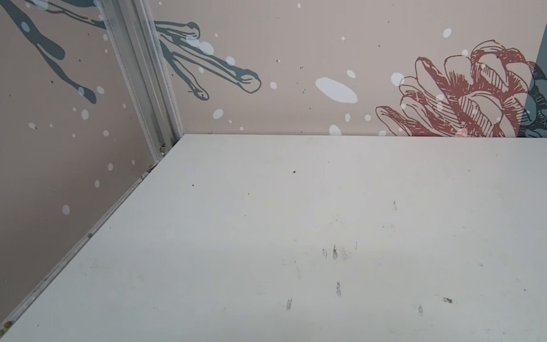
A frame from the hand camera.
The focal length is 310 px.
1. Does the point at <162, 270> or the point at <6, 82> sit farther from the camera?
point at <6, 82>
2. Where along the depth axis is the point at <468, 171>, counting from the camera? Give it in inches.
13.5
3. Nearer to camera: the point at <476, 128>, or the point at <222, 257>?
point at <222, 257>
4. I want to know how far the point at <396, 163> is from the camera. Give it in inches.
14.8
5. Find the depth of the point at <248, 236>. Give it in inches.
12.1
